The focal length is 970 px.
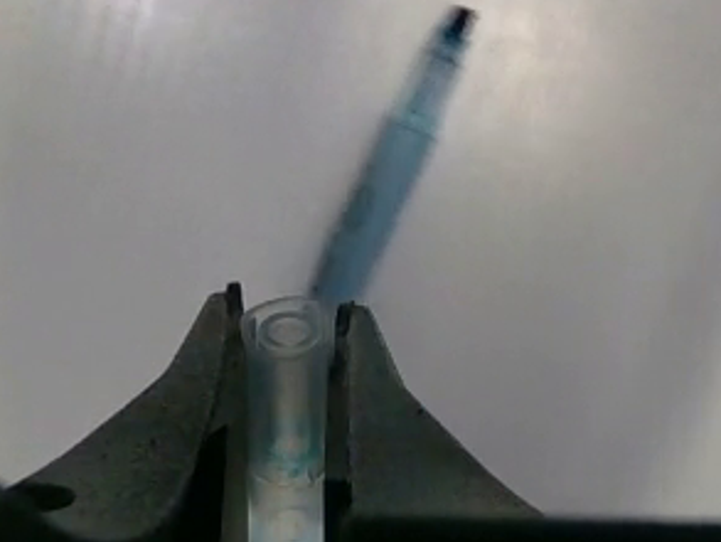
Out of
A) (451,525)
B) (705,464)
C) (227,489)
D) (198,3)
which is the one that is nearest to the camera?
(451,525)

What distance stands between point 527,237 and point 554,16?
46mm

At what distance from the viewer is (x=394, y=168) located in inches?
7.88

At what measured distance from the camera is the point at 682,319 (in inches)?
8.25

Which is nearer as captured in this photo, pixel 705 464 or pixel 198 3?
pixel 198 3

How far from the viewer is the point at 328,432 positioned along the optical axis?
0.096m

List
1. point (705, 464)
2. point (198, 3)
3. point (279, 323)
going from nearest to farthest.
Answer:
point (279, 323)
point (198, 3)
point (705, 464)

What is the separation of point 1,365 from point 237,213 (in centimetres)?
6.4

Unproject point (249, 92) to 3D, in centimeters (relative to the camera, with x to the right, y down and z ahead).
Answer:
(-2.3, -3.7, 19.6)

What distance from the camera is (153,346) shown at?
0.212 meters

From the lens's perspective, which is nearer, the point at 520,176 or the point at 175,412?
the point at 175,412

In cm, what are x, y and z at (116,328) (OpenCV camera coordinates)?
(-5.3, 1.2, 21.1)

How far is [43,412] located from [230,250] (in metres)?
0.058

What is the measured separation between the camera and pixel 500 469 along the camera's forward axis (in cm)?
22.0

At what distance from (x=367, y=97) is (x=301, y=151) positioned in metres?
0.018

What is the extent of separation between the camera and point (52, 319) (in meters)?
0.211

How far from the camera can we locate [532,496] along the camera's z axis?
0.222 meters

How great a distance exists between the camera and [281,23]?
191 millimetres

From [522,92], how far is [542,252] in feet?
0.113

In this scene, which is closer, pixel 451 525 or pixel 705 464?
pixel 451 525

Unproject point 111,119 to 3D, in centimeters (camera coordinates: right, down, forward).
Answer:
(-5.2, -3.1, 19.7)

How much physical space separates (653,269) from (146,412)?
0.450ft

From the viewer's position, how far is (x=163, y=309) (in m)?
0.210
